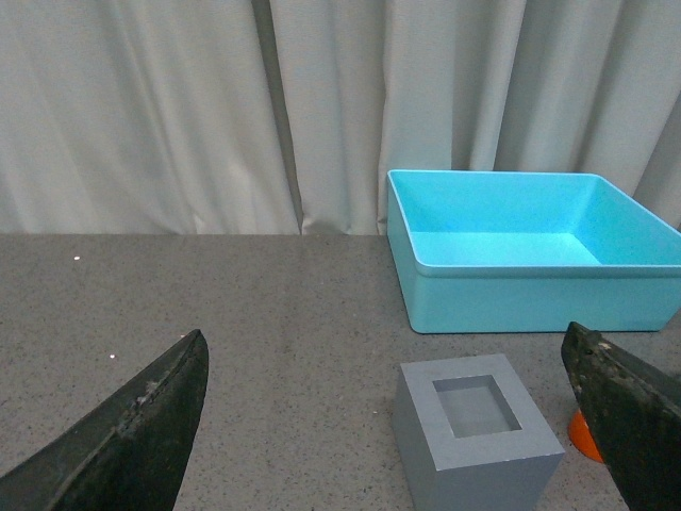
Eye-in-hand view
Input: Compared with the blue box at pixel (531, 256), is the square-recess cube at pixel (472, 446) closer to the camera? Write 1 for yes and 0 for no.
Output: 1
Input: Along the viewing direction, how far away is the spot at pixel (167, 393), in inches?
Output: Around 3.1 in.
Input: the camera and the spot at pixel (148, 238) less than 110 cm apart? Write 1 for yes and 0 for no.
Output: 1
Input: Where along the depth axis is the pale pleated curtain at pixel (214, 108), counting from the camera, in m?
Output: Maybe 0.559 m.
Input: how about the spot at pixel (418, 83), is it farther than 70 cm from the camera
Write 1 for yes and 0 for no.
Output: 0
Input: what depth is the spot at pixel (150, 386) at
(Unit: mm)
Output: Roughly 76 mm from the viewpoint.
